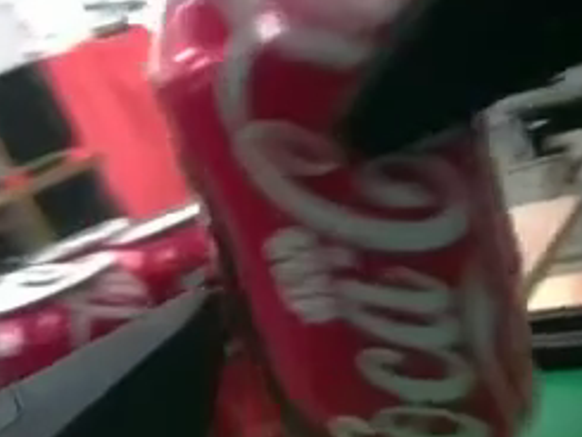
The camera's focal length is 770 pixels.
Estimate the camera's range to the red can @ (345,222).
~147 mm.
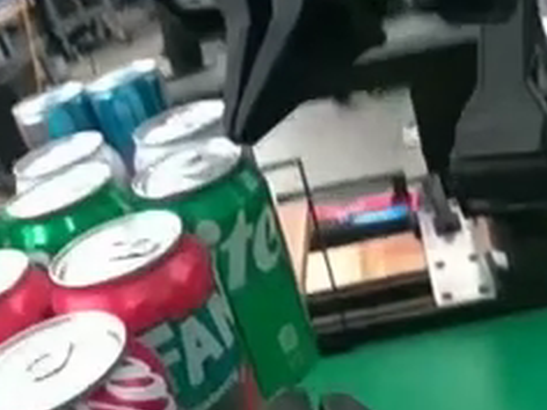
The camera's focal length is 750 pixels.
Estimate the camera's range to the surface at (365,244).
~790 mm.
